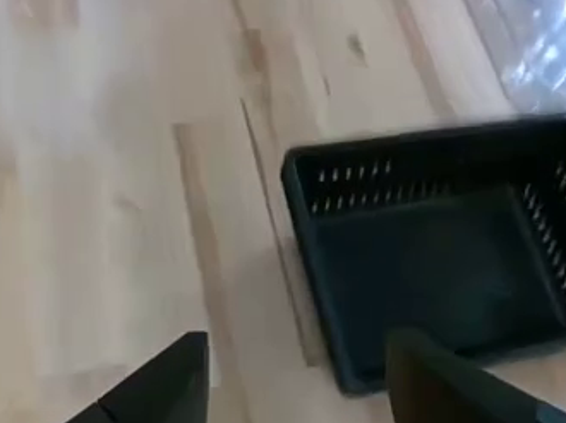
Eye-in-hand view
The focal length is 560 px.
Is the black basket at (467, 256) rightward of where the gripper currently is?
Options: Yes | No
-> Yes
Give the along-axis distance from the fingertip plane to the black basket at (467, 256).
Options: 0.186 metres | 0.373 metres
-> 0.186 metres
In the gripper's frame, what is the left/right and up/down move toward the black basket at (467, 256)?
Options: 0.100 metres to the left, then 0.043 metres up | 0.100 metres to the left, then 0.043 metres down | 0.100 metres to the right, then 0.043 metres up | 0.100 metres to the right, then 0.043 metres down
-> 0.100 metres to the right, then 0.043 metres down
